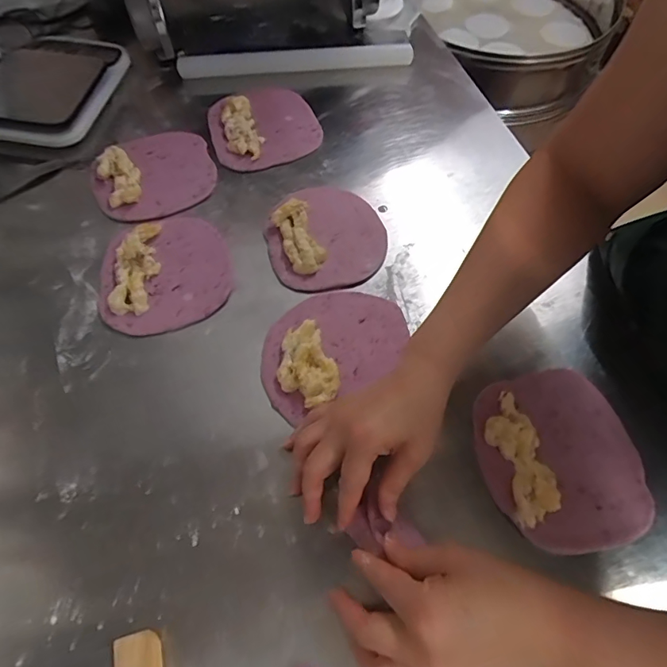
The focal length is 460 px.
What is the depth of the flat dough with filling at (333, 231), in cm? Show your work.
Endpoints: (265, 239), (387, 239)
True span ~ 13.4 cm
Span in the image = 387 - 265 = 122 px
Depth = focal length * true span / span in the image = 460 * 13.4 / 122 = 50.5 cm
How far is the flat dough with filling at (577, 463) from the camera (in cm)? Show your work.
Endpoints: (531, 373), (589, 553)
True span ~ 16.2 cm
Span in the image = sqrt((589 - 531)**2 + (553 - 373)**2) = 189 px
Depth = focal length * true span / span in the image = 460 * 16.2 / 189 = 39.4 cm
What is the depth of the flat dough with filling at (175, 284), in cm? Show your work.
Endpoints: (100, 276), (233, 276)
True span ~ 13.9 cm
Span in the image = 233 - 100 = 133 px
Depth = focal length * true span / span in the image = 460 * 13.9 / 133 = 48.1 cm
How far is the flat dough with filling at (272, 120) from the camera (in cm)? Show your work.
Endpoints: (212, 143), (317, 118)
True span ~ 13.9 cm
Span in the image = sqrt((317 - 212)**2 + (143 - 118)**2) = 108 px
Depth = focal length * true span / span in the image = 460 * 13.9 / 108 = 59.2 cm
